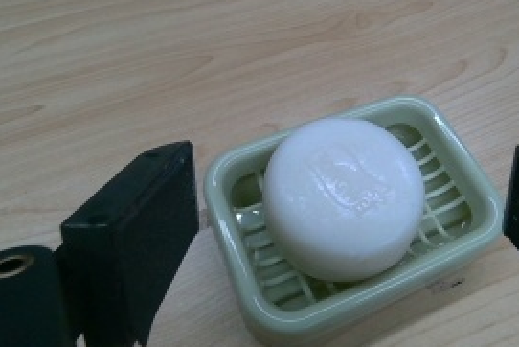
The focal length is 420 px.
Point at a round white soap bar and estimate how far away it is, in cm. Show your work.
Location: (341, 186)
Endpoints: (343, 119), (343, 280)
Span in the image = 280 - 119 = 161 px
Real span ~ 6.4 cm
Depth = focal length * real span / span in the image = 420 * 6.4 / 161 = 16.7 cm
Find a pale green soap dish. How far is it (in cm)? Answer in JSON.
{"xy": [297, 307], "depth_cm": 16.3}
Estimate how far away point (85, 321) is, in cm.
6.7
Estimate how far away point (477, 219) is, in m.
0.184
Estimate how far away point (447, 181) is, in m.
0.203
